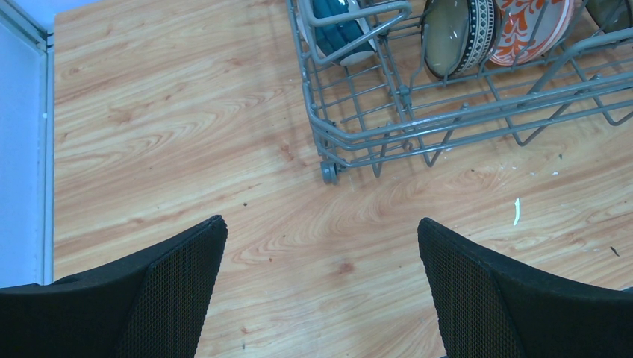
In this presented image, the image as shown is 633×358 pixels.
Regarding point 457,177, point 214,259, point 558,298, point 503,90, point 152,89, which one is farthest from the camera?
point 152,89

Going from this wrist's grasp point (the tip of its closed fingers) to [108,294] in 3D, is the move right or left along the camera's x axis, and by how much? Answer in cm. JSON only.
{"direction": "left", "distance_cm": 4.6}

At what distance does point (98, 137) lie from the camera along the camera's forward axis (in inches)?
18.37

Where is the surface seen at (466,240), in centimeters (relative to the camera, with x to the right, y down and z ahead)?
(5.1, 2.1, 11.3)

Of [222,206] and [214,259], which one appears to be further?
[222,206]

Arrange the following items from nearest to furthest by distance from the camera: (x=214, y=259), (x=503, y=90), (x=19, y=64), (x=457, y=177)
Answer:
(x=214, y=259)
(x=457, y=177)
(x=503, y=90)
(x=19, y=64)

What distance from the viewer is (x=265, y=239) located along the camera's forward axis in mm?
388

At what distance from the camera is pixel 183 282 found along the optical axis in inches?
4.15

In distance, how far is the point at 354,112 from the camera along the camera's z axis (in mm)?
442

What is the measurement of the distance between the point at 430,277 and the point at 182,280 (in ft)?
0.314

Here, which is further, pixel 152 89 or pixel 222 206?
pixel 152 89

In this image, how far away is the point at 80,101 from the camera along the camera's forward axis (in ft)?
1.626

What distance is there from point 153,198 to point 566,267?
1.635 feet

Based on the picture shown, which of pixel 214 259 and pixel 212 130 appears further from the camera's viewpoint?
pixel 212 130

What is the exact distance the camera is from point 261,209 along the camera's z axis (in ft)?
1.321

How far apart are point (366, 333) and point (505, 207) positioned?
216 mm

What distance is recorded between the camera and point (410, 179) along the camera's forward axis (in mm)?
399

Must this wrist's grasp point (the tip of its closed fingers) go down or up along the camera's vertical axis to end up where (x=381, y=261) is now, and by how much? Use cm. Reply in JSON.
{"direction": "down", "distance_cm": 7.1}

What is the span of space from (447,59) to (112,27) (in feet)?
1.811

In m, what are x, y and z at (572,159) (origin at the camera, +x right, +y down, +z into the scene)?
(0.306, -0.027, 0.388)

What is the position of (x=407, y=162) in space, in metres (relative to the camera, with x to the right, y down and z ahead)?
(0.107, -0.025, 0.408)

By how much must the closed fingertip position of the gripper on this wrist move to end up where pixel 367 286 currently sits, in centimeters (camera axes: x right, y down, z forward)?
(5.1, 9.7, 20.8)

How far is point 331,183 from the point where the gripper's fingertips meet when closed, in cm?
25.4

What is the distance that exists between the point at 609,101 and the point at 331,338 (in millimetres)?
458

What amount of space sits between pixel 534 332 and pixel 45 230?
0.579 m

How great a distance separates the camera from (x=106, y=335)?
0.225 feet

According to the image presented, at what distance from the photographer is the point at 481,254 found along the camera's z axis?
0.099 m
